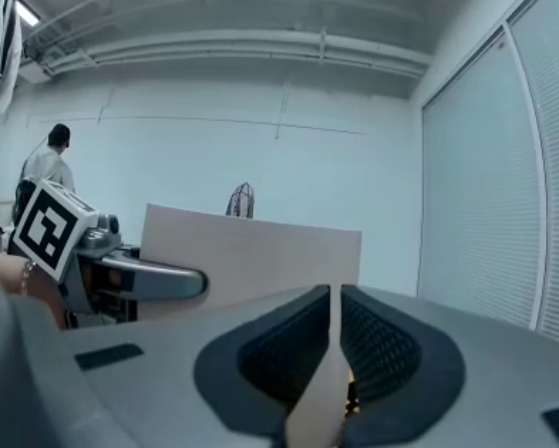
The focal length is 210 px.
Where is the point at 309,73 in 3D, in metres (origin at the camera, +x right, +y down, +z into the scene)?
(0.282, -1.758, 2.113)

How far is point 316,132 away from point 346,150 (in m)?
0.370

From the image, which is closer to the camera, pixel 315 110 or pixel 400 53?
pixel 400 53

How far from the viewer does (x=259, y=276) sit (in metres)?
0.212

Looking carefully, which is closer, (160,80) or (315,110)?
(315,110)

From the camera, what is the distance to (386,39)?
1.714m

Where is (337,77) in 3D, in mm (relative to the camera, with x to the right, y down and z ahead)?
(622, -1696, 2053)

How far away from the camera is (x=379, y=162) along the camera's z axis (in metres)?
1.950

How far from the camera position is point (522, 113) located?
517 mm

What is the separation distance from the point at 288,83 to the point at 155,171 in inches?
73.20

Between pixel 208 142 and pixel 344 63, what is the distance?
1704 mm

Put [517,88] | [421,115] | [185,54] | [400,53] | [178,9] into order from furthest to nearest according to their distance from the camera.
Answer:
[178,9] → [185,54] → [421,115] → [400,53] → [517,88]

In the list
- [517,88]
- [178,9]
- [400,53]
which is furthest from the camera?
[178,9]

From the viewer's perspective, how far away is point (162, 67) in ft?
8.108

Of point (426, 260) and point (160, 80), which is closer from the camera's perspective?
point (426, 260)

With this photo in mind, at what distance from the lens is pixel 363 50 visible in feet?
4.742

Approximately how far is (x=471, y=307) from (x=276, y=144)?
2.160 m

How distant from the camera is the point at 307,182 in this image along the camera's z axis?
2093 mm

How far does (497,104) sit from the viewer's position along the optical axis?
67.7 centimetres

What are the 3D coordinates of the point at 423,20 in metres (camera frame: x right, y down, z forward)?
(1.471, -2.176, 1.305)

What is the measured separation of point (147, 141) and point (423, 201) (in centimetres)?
316.4

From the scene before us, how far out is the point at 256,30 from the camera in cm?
155.8

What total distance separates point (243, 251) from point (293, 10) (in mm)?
3158
